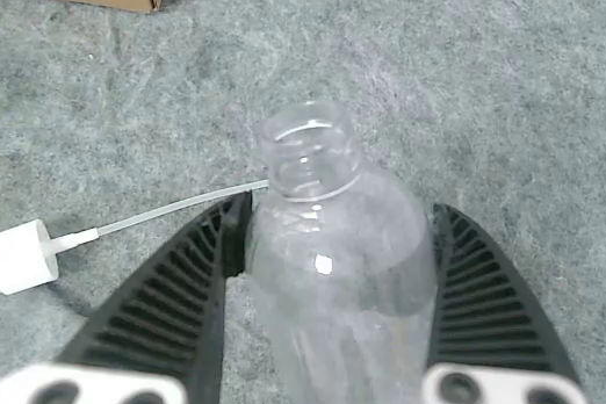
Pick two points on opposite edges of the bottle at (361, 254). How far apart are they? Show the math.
Real size: about 4.4 cm
Opposite edges: (246, 254), (432, 254)
Size in pixels = 432 - 246 = 186 px
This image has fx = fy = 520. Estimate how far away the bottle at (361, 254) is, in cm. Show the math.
Depth = focal length * real size / size in pixels = 520 * 4.4 / 186 = 12.3 cm
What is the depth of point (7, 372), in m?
0.18
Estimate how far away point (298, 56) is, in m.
0.24
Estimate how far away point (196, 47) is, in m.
0.24
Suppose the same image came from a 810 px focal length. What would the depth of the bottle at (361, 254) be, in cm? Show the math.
Depth = focal length * real size / size in pixels = 810 * 4.4 / 186 = 19.2 cm
